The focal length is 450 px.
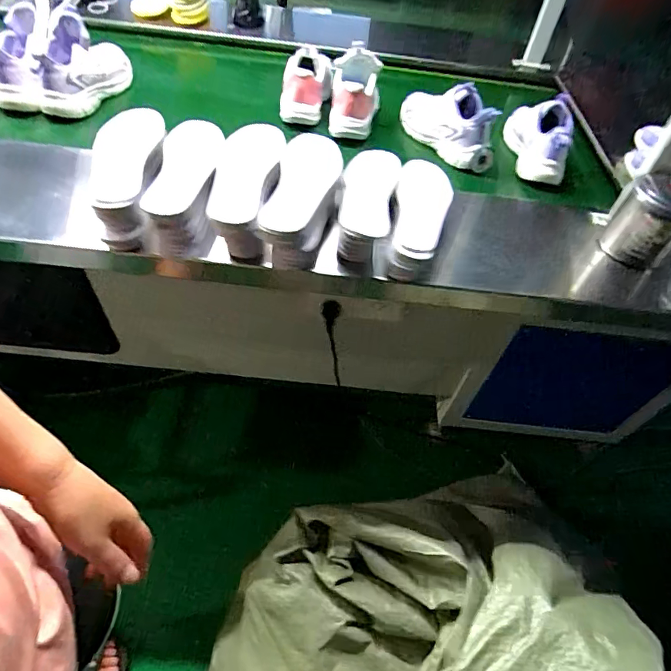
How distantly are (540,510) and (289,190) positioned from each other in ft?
3.28

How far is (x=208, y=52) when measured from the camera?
107.8 cm

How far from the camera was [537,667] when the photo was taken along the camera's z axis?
0.60 metres

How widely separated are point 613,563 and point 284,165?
115.1 centimetres

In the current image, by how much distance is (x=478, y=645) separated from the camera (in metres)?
0.64

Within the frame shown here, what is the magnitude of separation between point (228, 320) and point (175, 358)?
212 mm

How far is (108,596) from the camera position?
1028 mm

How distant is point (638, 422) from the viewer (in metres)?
1.12

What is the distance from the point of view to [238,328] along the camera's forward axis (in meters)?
0.91

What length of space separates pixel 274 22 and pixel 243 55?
1.370ft

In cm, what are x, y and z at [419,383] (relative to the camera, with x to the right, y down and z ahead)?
(19.9, 11.3, 105.1)

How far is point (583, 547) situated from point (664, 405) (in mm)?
396

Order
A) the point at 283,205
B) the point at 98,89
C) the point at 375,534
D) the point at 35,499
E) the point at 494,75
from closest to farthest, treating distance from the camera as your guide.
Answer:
the point at 35,499 → the point at 283,205 → the point at 375,534 → the point at 98,89 → the point at 494,75

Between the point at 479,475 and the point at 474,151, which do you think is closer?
the point at 474,151

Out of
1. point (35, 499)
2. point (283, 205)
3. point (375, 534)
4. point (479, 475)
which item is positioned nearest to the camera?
point (35, 499)

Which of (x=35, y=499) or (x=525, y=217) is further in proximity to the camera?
(x=525, y=217)

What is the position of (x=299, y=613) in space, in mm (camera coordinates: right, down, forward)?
(-61, 468, 752)

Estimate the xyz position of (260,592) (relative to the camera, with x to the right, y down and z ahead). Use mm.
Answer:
(-135, 463, 803)

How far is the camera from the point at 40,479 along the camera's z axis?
1.083ft

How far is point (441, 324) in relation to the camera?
0.84 meters

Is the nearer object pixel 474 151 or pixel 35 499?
pixel 35 499

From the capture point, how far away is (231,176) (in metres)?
0.68

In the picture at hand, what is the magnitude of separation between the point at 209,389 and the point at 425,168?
946 mm
